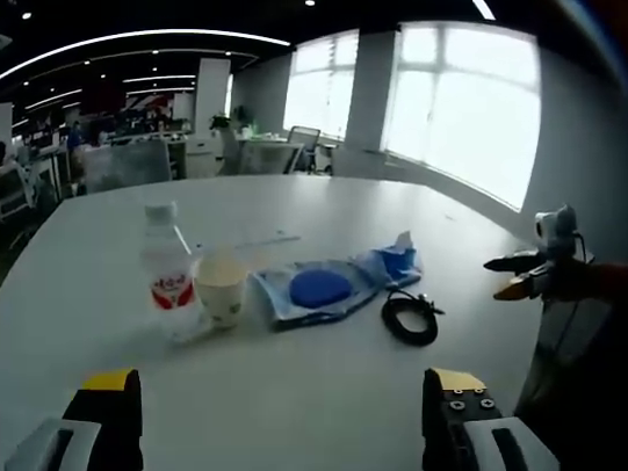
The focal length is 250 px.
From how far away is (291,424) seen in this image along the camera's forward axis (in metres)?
0.196

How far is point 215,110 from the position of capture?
15.120 feet

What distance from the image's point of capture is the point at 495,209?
5.276ft

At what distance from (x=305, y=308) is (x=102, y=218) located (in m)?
0.659

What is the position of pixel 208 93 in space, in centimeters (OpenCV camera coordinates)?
(-221.4, -317.6, 436.9)

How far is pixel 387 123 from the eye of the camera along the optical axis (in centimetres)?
246.2

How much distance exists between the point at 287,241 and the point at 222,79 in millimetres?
5563

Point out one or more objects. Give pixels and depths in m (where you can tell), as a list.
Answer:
- white round table (282, 381): 0.242 m
- clear water bottle (166, 267)
- blue tissue pack (398, 259): 0.465 m
- paper cup (219, 288): 0.263 m
- blue pouch (317, 290): 0.370 m
- coiled black cable (410, 317)

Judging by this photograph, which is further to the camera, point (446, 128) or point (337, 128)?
point (337, 128)

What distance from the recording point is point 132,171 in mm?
901

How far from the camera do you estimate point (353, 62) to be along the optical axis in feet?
8.631

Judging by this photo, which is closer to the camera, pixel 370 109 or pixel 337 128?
pixel 370 109

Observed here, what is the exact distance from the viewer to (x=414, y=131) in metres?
2.229

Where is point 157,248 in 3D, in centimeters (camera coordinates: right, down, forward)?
(-15.4, 1.1, 20.8)

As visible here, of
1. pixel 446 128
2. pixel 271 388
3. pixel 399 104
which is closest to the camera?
pixel 271 388

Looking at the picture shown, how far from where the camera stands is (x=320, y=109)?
10.939ft

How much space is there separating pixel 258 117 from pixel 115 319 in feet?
17.493

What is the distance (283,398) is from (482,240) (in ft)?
2.720
